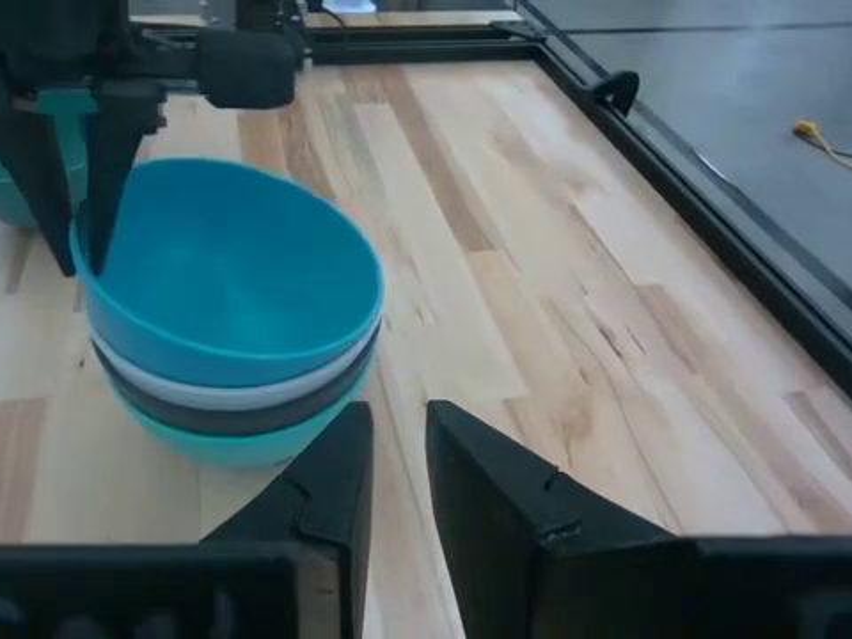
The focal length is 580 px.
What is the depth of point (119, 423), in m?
0.360
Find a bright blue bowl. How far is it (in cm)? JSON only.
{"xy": [236, 293], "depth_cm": 34.1}
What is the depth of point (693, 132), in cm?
249.7
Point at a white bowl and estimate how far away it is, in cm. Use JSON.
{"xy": [208, 398], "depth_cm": 24.9}
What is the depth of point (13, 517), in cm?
31.5
